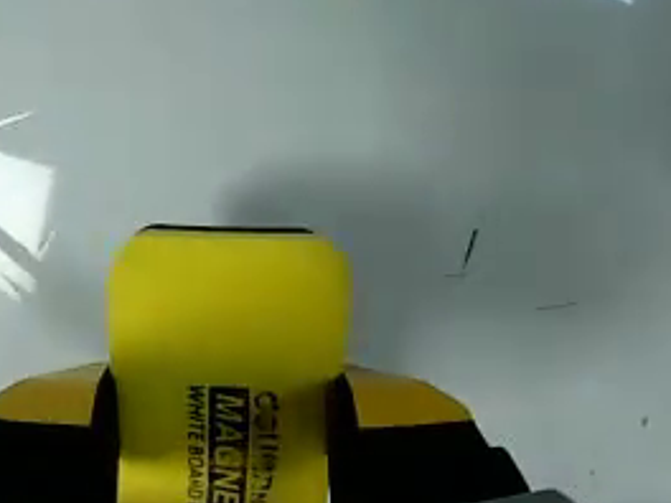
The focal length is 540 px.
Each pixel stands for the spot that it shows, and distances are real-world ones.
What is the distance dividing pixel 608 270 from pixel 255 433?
0.156m

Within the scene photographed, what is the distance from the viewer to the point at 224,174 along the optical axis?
0.535 feet

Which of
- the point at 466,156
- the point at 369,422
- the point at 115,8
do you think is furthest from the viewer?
the point at 466,156

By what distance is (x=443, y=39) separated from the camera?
16.7cm

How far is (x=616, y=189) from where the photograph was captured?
7.47 inches

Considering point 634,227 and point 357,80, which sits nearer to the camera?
point 357,80

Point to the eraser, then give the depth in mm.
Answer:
[224,420], 102 mm

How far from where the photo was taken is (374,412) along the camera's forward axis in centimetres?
9.4

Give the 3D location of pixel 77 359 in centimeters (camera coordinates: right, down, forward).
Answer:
(-8.5, 4.0, 16.7)

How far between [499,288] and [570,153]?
0.055m

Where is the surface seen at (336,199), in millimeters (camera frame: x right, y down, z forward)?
(0, -16, 171)

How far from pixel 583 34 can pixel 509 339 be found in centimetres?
11.5

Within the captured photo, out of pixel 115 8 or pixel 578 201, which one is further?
pixel 578 201

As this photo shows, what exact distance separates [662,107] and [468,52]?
0.095 metres

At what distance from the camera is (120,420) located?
3.85 inches

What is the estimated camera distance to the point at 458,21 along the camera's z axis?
6.58 inches

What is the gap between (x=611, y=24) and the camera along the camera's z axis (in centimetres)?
17.8

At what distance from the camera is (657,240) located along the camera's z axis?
198 mm
